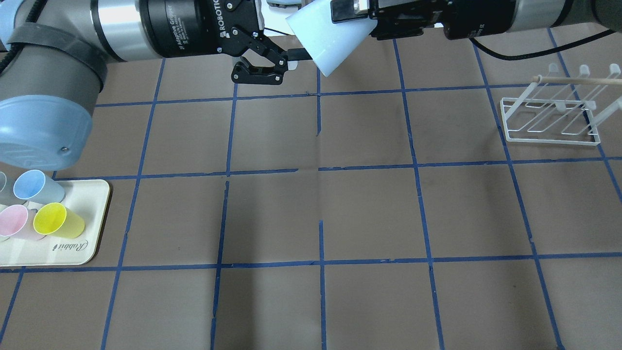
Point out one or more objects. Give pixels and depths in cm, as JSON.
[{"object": "pink plastic cup", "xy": [13, 218], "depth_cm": 82.1}, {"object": "cream serving tray", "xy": [89, 199], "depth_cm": 87.9}, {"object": "white wire cup rack", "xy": [569, 114], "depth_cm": 89.0}, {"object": "grey plastic cup", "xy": [8, 197], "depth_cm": 83.6}, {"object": "yellow plastic cup", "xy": [56, 219], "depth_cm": 82.7}, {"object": "aluminium frame post", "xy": [303, 3], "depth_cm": 38.1}]
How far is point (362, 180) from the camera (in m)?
0.86
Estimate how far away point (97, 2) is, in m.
0.33
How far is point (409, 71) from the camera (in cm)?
99.7
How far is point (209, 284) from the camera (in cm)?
77.7
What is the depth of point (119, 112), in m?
1.00
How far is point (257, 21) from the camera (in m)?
0.36
